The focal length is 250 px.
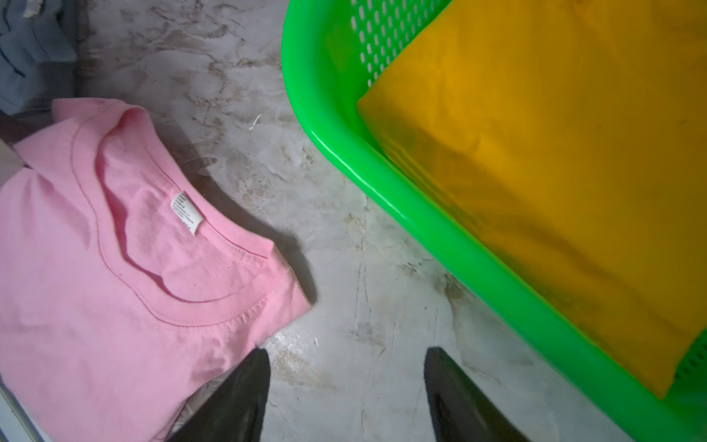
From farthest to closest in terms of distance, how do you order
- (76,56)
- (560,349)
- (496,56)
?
1. (76,56)
2. (496,56)
3. (560,349)

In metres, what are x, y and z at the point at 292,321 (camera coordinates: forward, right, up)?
(0.205, -0.047, -0.079)

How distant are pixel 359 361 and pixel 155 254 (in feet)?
0.596

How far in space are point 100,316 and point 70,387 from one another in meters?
0.076

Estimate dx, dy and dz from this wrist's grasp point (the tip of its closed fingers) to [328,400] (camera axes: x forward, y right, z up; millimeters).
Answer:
(106, -17, -86)

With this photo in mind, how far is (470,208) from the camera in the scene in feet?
0.555

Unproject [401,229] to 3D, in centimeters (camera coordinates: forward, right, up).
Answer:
(20.3, 4.3, -0.7)

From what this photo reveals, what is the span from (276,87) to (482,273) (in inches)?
8.48

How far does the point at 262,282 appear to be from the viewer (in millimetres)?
201

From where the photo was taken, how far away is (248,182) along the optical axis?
0.722ft

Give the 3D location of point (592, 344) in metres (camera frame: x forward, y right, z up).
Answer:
(0.101, 0.100, -0.048)

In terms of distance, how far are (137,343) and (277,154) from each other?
188 mm

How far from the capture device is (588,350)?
0.324 ft

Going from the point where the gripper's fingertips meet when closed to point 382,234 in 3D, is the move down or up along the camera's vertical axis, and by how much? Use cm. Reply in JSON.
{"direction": "up", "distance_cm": 3.9}

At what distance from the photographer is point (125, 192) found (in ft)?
0.638

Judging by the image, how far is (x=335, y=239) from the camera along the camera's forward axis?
0.208 metres

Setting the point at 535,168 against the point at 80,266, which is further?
the point at 80,266

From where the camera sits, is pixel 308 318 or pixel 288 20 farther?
pixel 308 318

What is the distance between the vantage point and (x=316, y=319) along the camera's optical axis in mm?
206

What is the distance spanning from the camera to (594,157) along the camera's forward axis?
0.539 ft

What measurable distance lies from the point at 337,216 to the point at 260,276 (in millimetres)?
77

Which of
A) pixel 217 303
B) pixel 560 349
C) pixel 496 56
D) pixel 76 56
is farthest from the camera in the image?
pixel 76 56

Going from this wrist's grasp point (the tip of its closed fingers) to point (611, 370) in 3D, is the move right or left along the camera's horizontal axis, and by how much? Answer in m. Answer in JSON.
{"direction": "right", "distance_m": 0.102}

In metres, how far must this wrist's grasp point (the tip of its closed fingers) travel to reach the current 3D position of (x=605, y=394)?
0.100

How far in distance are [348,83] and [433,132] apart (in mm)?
67

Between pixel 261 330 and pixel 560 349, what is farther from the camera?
pixel 261 330

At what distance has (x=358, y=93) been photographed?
177 millimetres
